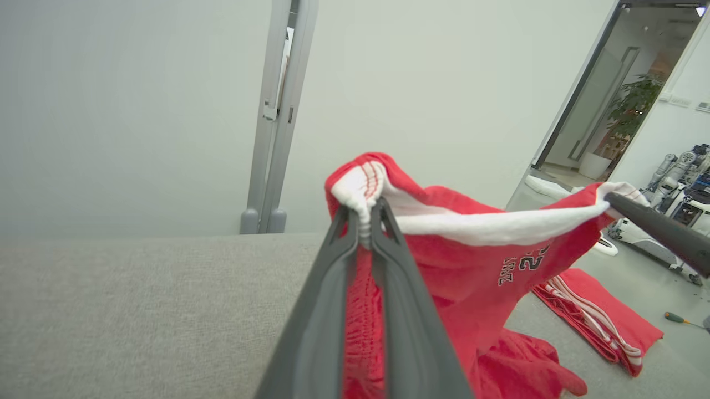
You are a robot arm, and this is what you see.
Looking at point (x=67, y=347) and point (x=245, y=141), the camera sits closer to point (x=67, y=347).
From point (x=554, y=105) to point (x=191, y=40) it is 1.13 m.
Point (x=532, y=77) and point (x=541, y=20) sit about 0.16 m from each other.
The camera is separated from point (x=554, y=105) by 0.97 m.
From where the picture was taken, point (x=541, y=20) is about 0.77 m away.
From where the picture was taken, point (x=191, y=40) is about 0.47 m away.
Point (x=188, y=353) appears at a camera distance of 0.21 m.
